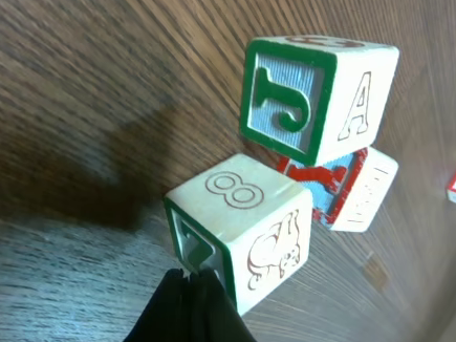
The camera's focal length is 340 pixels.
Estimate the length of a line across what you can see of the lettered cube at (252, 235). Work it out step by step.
True span ≈ 4.0 cm
Endpoints: (200, 174), (288, 277)
Apparent span = √((288 − 200)² + (277 − 174)²) = 135 px
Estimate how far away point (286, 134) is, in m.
0.095
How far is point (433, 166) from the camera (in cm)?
25.6
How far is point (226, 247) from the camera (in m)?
0.082
